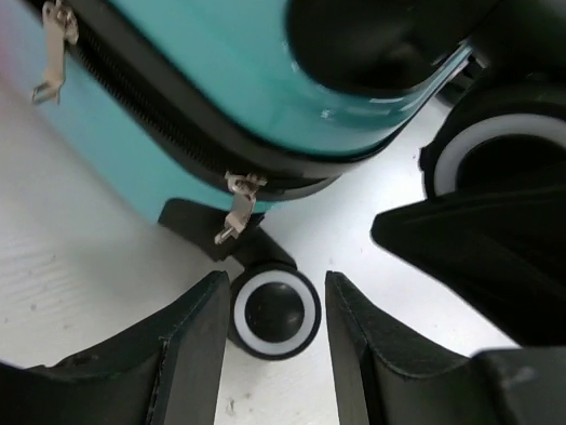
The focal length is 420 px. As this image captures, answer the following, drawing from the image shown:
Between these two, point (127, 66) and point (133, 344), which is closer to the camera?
point (133, 344)

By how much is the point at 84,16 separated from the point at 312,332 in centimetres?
19.2

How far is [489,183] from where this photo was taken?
121mm

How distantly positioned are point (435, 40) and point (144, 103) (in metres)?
0.12

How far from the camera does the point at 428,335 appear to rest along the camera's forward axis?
338 millimetres

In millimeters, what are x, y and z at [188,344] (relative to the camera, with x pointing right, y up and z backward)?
(-20, -28, -89)

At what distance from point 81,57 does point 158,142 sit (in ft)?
0.15

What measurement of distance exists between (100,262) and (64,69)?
110 millimetres

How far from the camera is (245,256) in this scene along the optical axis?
261 millimetres

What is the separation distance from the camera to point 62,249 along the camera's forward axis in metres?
0.24

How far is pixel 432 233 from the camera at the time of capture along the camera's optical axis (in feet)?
0.42

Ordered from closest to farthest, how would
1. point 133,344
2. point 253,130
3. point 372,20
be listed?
point 133,344 < point 372,20 < point 253,130

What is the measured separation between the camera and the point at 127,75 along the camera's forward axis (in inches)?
6.86

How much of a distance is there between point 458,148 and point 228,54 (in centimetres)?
8.0

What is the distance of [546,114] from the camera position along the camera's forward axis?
10.8 cm

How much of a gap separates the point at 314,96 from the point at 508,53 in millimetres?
57

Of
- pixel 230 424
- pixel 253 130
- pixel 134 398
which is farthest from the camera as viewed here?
pixel 230 424

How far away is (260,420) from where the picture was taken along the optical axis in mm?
254

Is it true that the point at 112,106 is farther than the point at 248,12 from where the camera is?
Yes

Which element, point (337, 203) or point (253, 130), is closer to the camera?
point (253, 130)

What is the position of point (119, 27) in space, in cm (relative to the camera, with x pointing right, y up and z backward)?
(-6.1, 6.8, -16.0)

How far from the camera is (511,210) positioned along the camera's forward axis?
11.0 centimetres

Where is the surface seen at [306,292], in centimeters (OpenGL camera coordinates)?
(1.4, -4.8, -25.2)
